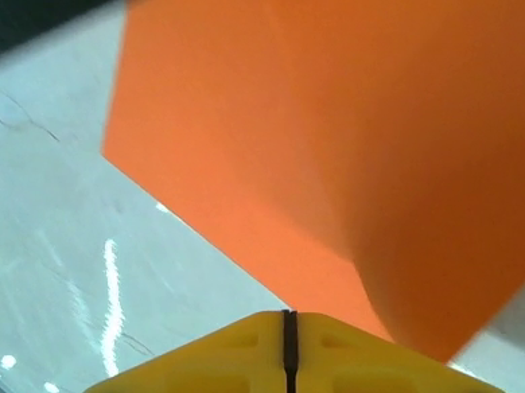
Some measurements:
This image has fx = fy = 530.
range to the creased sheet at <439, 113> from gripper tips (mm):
47
